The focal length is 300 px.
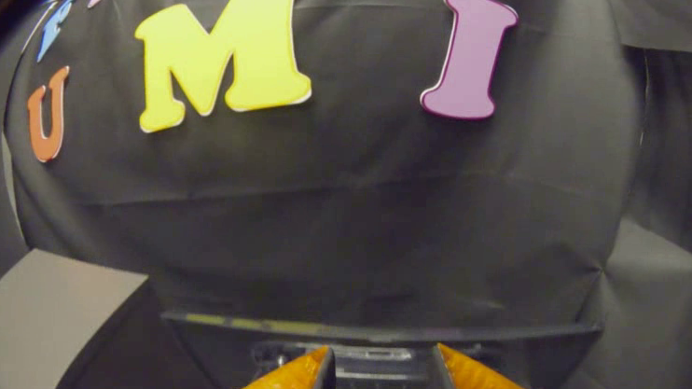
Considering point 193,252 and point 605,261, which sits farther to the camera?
point 193,252

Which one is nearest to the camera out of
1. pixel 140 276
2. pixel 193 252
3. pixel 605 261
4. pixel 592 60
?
pixel 140 276

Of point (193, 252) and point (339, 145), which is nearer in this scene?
point (339, 145)

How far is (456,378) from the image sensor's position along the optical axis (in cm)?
9.5

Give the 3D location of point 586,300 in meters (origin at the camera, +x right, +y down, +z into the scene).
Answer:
(0.514, 0.248, 0.453)

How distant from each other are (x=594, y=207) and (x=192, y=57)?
2.637 ft

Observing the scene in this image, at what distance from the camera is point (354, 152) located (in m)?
0.533

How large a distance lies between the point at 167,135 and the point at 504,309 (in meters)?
0.908

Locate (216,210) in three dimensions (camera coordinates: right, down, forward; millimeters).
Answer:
(-272, 30, 589)

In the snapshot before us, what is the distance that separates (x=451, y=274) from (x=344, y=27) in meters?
0.645

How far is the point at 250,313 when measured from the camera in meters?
0.740

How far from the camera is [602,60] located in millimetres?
336

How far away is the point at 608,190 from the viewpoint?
398 millimetres

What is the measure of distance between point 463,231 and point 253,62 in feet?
1.853

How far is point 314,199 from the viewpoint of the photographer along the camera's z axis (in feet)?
1.895

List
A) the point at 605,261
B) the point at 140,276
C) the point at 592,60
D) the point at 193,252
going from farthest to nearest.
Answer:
the point at 193,252
the point at 605,261
the point at 592,60
the point at 140,276

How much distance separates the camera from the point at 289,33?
421 millimetres

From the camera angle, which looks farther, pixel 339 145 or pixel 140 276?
pixel 339 145

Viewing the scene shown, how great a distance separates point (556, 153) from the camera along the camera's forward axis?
0.461 m

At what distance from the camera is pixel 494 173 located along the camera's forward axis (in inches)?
21.64

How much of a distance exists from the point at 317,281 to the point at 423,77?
0.545 metres

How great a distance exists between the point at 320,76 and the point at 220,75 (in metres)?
0.176

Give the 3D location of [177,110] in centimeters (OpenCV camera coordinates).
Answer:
(-32.2, -19.1, 48.1)
